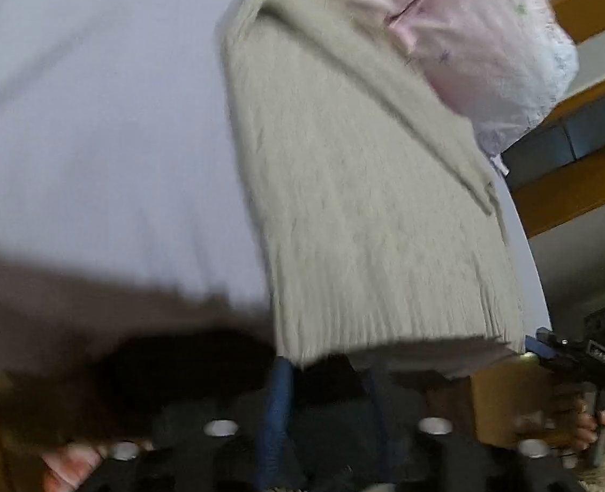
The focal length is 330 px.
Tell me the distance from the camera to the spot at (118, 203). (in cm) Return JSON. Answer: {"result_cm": 11.7}
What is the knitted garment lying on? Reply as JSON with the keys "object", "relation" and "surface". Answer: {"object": "knitted garment", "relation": "on", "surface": "pale lavender sheet"}
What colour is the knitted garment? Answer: The knitted garment is beige.
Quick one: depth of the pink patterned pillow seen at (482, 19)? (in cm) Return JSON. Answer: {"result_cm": 37.8}
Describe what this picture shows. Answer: A beige knitted garment lies on a pale lavender sheet beside a pink and white patterned pillow or bundle, with dark gripper parts along the bottom and part of a hand holding a dark device at the right edge.
